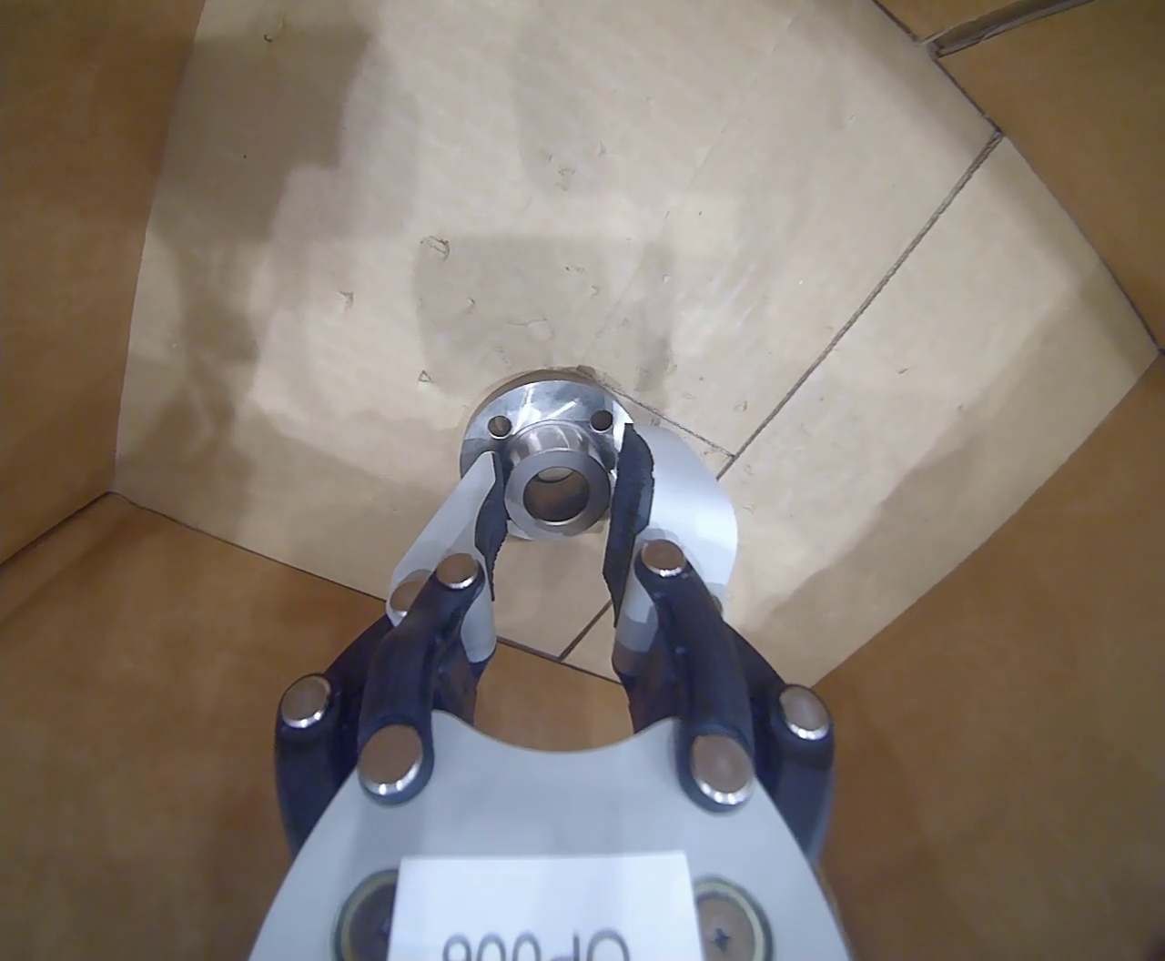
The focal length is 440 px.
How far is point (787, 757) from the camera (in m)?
0.062
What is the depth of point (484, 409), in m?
0.124
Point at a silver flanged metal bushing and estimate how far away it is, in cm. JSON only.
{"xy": [556, 429], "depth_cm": 12.3}
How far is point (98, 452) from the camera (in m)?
0.123
